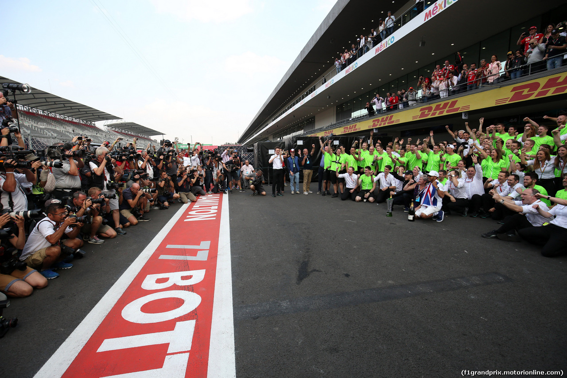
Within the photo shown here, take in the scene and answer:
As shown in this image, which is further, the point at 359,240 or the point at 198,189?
the point at 198,189

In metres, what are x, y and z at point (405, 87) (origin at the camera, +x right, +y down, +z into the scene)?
(9.64, -7.95, 20.38)

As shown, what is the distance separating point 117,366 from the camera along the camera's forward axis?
2055 mm

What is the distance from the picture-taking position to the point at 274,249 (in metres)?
4.48

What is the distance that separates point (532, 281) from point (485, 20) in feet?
47.3

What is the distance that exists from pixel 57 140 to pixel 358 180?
18286 mm

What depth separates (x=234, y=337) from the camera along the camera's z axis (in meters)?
2.33

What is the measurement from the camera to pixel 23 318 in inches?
107

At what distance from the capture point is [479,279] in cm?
331

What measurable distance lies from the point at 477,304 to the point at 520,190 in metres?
3.75

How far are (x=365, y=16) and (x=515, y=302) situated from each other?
73.9 feet

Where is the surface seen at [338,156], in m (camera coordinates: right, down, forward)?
(2.18, -1.29, 10.31)

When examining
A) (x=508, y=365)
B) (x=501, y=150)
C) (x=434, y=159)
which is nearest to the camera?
(x=508, y=365)

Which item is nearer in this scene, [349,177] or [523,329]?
[523,329]

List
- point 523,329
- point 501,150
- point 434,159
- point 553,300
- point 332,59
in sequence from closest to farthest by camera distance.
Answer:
point 523,329 < point 553,300 < point 501,150 < point 434,159 < point 332,59

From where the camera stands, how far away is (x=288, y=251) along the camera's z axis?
14.5ft

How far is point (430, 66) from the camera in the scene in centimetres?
1816

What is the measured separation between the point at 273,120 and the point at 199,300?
4823cm

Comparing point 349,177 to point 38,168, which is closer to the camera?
point 38,168

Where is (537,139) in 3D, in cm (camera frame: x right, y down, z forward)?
(614, -120, 624)

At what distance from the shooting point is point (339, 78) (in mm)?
22203

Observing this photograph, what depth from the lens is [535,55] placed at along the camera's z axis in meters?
9.13

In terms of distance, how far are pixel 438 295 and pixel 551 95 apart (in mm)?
10014
